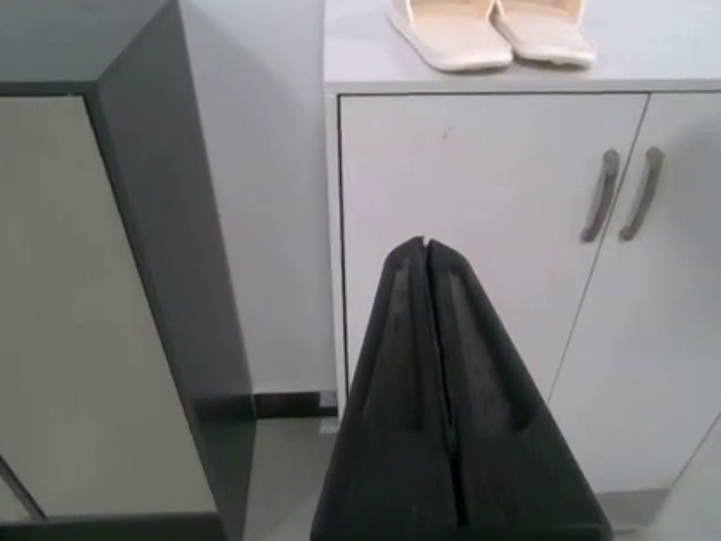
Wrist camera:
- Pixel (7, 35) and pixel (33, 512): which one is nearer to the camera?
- Closer: pixel (7, 35)
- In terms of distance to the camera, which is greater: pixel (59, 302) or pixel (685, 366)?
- I'd go with pixel (685, 366).
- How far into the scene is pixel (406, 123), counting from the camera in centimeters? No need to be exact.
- Approximately 47 centimetres.
